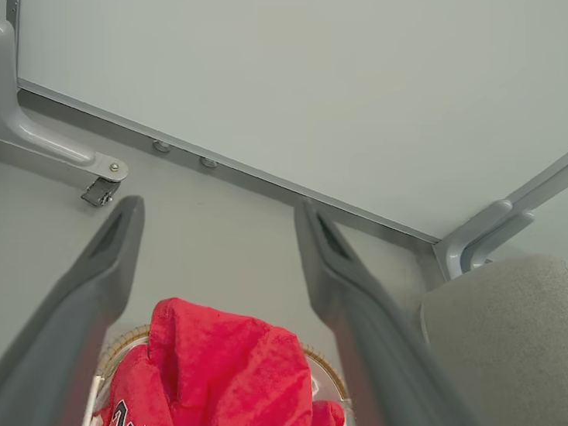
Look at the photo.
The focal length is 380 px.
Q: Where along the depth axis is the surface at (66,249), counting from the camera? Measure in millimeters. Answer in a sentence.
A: The surface at (66,249) is at a depth of 526 mm.
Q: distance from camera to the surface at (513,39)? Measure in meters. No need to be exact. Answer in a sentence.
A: The surface at (513,39) lies at roughly 0.58 m from the camera.
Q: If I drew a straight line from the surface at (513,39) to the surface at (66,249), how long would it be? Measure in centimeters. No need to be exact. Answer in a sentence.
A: From the surface at (513,39) to the surface at (66,249) it is 72 cm.
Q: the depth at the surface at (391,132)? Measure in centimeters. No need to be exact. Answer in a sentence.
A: The surface at (391,132) sits 70 cm from the camera.
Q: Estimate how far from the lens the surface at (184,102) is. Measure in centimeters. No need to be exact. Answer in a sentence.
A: The surface at (184,102) has a depth from the camera of 62 cm.
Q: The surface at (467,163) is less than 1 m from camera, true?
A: yes
